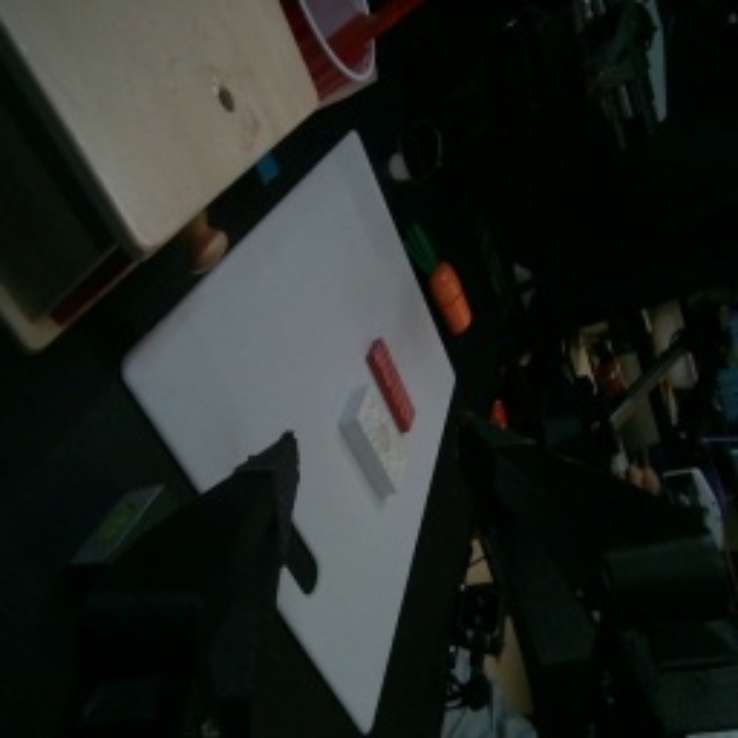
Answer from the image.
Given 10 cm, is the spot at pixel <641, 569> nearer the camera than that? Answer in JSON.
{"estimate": true}

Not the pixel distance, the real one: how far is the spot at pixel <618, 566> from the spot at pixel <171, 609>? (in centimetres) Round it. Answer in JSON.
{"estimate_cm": 7}

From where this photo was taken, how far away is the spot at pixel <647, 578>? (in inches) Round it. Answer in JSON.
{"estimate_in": 3}

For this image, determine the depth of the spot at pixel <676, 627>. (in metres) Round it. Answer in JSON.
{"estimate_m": 0.07}

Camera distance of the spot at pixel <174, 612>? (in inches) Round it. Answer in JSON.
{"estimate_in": 3}

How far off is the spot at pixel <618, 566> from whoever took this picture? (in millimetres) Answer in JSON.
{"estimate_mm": 72}

